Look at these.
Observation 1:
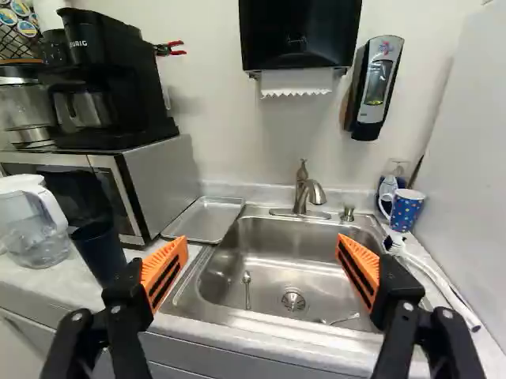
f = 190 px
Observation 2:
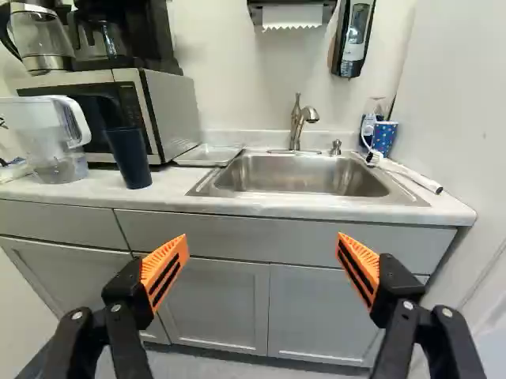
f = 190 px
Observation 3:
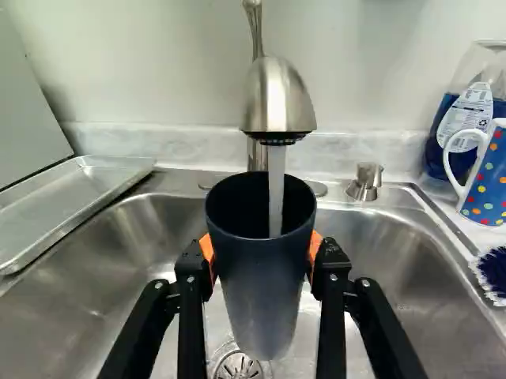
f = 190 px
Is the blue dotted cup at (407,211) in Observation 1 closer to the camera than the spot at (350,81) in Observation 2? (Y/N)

Y

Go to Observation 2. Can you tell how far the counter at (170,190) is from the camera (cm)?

Approximately 54.8 cm

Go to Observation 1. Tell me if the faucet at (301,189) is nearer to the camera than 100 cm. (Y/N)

Y

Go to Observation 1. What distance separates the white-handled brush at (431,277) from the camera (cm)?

Approximately 49.2 cm

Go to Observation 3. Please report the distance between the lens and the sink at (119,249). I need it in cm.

Approximately 35.5 cm

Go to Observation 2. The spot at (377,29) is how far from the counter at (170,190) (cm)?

Approximately 100.2 cm

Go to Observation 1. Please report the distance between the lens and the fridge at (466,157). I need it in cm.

Approximately 47.7 cm

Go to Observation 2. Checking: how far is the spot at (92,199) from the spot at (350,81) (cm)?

Approximately 106.4 cm

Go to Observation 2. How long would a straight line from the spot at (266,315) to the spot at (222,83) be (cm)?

Approximately 101.7 cm

